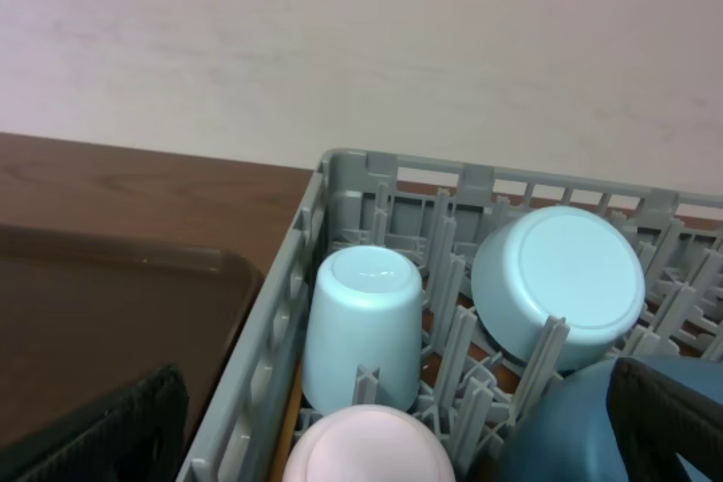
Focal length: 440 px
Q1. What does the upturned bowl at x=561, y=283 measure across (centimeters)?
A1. 11.3 cm.

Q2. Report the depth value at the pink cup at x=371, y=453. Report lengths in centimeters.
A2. 14.6 cm.

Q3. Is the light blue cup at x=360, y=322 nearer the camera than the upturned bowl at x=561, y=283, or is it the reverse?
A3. The light blue cup.

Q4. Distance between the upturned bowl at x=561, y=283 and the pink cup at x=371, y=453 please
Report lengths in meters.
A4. 0.182 m.

